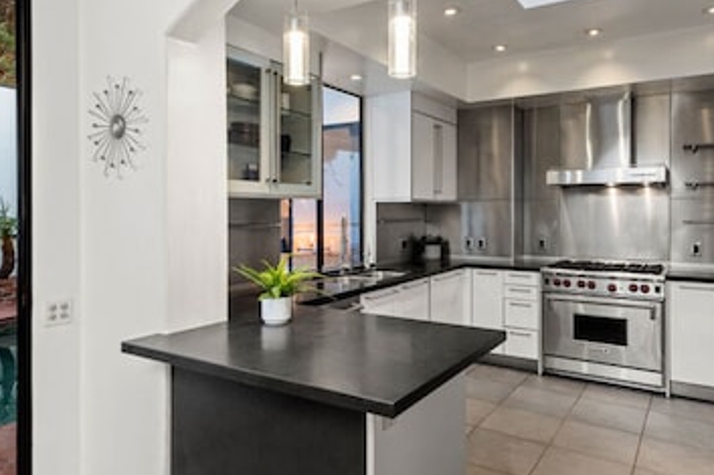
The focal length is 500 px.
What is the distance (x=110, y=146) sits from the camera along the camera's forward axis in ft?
7.45

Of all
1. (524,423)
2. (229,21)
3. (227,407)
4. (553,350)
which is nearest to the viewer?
(227,407)

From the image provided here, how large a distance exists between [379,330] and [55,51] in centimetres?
192

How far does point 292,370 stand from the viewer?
1.64 meters

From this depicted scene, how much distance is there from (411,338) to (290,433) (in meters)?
0.59

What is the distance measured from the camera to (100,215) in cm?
233

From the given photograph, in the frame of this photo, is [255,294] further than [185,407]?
Yes

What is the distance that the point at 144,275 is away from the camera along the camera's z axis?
2167 mm

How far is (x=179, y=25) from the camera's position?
2.02m

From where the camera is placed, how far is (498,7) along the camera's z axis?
3.41 metres

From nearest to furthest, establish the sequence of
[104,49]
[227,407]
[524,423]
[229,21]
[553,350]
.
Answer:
[227,407] → [104,49] → [229,21] → [524,423] → [553,350]

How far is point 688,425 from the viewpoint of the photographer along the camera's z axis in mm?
3435

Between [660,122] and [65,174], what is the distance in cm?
468

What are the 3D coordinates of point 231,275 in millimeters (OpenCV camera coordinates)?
(-761, 227, 3124)

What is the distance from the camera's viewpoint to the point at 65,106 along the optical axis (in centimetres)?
232

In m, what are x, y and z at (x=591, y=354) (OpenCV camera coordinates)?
(2.06, 1.01, 4.29)

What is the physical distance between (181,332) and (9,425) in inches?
92.2

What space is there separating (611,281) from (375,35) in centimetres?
282

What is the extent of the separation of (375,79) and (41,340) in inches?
118

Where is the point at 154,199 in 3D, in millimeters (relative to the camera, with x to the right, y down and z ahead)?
(-833, -167, 2106)

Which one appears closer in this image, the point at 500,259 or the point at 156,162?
the point at 156,162

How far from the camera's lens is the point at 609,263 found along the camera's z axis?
4620mm

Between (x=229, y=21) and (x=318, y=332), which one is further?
(x=229, y=21)
